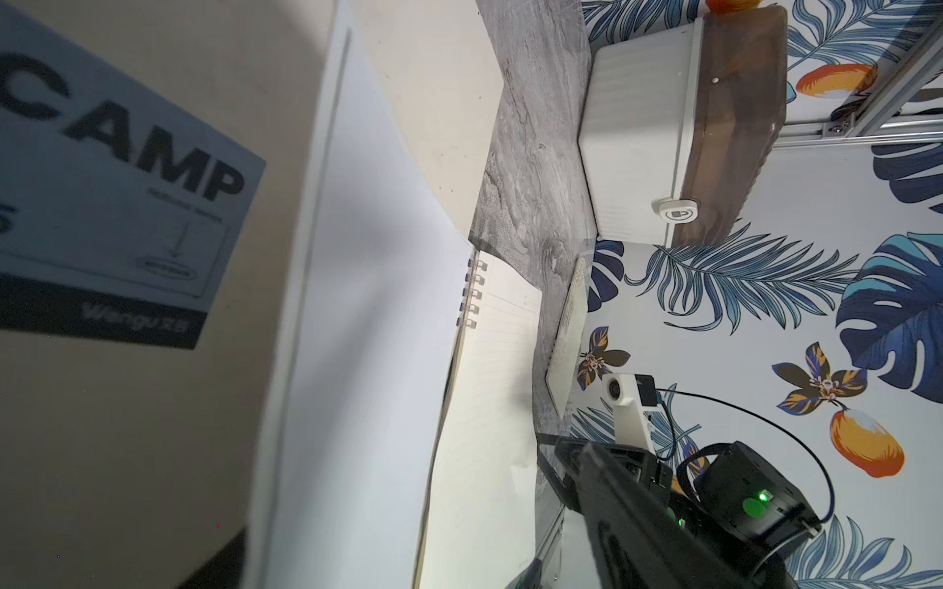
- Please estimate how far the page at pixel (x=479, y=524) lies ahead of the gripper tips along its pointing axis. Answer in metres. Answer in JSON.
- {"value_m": 0.104}
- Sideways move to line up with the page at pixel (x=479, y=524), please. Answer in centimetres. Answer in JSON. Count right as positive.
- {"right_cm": 1.3}
